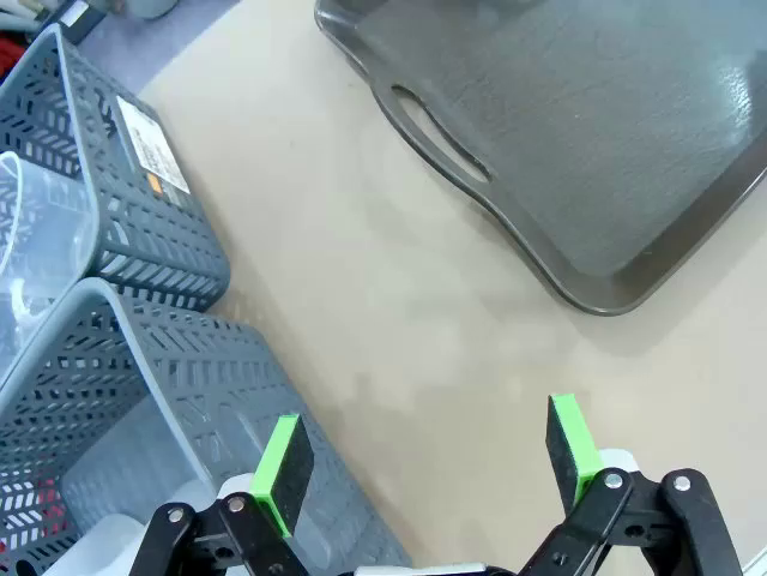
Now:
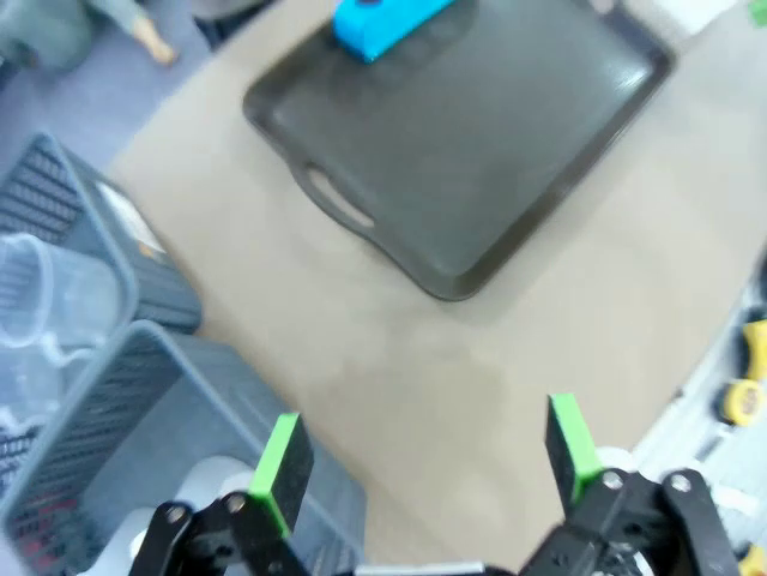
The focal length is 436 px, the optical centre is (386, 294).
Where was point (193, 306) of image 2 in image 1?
[215, 269]
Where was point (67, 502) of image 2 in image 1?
[40, 485]
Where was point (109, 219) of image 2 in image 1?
[105, 132]
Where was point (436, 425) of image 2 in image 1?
[534, 491]
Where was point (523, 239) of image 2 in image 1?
[704, 234]
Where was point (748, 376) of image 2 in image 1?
out of view
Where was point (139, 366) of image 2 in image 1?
[109, 344]
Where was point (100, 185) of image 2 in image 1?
[113, 98]
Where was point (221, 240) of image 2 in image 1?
[265, 183]
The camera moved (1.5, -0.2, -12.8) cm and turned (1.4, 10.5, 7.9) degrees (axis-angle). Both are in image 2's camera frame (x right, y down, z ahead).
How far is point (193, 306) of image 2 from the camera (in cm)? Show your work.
Same point in image 1: (215, 269)
Lens distortion: too large to triangulate
Depth ≈ 36.1 cm
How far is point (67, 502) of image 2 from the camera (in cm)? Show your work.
Same point in image 1: (40, 485)
Lens distortion: too large to triangulate
Depth ≈ 34.3 cm
